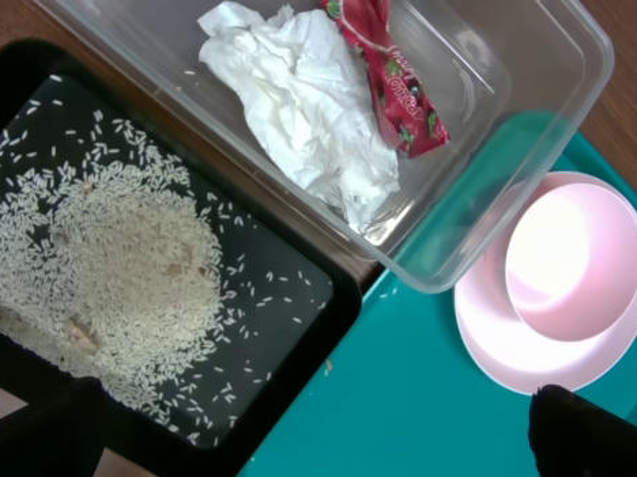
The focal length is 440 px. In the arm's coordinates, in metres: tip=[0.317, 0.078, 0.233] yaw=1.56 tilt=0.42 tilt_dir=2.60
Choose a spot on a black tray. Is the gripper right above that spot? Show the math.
Black tray: at (203, 466)
Spot straight below the gripper: (248, 260)
Gap right in the picture ≈ -0.034 m
Gap up in the picture ≈ -0.156 m
Picture right, in the arm's axes = (cos(yaw), sin(yaw)) = (cos(1.56), sin(1.56)) = (0.011, 1.000)
Picture up, in the arm's axes = (-sin(yaw), cos(yaw)) = (-1.000, 0.011)
Move = gap right × picture right + gap up × picture up = -0.034 × (0.011, 1.000) + (-0.156) × (-1.000, 0.011) = (0.156, -0.036) m
Goal = tip + move = (0.317, 0.078) + (0.156, -0.036) = (0.473, 0.042) m
Length of the move = √(0.156² + (-0.036)²) = 0.160 m
Lined up (within 0.02 m)? 0.160 ≥ 0.02, so no
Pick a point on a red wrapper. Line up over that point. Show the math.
Red wrapper: at (411, 128)
Spot straight below the gripper: (248, 260)
Gap right in the picture ≈ 0.103 m
Gap up in the picture ≈ 0.092 m
Picture right, in the arm's axes = (cos(yaw), sin(yaw)) = (cos(1.56), sin(1.56)) = (0.011, 1.000)
Picture up, in the arm's axes = (-sin(yaw), cos(yaw)) = (-1.000, 0.011)
Move = gap right × picture right + gap up × picture up = 0.103 × (0.011, 1.000) + 0.092 × (-1.000, 0.011) = (-0.091, 0.104) m
Goal = tip + move = (0.317, 0.078) + (-0.091, 0.104) = (0.226, 0.182) m
Length of the move = √((-0.091)² + 0.104²) = 0.138 m
Lined up before the move (within 0.02 m)? 0.138 ≥ 0.02, so no
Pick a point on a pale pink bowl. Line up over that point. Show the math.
Pale pink bowl: at (575, 246)
Spot straight below the gripper: (248, 260)
Gap right in the picture ≈ 0.276 m
Gap up in the picture ≈ 0.009 m
Picture right, in the arm's axes = (cos(yaw), sin(yaw)) = (cos(1.56), sin(1.56)) = (0.011, 1.000)
Picture up, in the arm's axes = (-sin(yaw), cos(yaw)) = (-1.000, 0.011)
Move = gap right × picture right + gap up × picture up = 0.276 × (0.011, 1.000) + 0.009 × (-1.000, 0.011) = (-0.006, 0.276) m
Goal = tip + move = (0.317, 0.078) + (-0.006, 0.276) = (0.311, 0.354) m
Length of the move = √((-0.006)² + 0.276²) = 0.276 m
Lined up before the move (within 0.02 m)? 0.276 ≥ 0.02, so no
